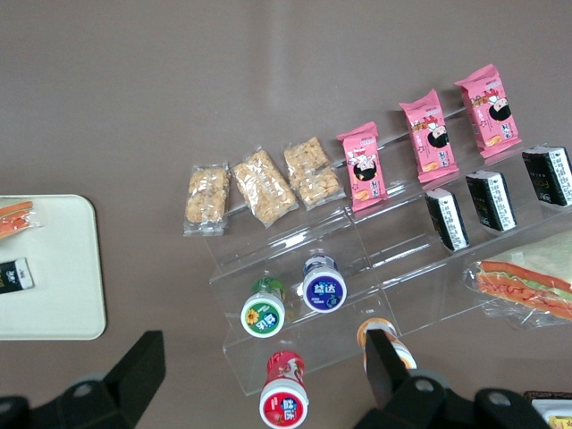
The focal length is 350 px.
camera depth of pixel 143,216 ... 60 centimeters
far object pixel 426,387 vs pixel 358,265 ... pixel 358,265
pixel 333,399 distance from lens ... 63 centimeters
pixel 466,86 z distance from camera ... 49 centimeters
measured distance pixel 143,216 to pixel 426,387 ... 58 centimeters
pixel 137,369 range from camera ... 11 centimeters
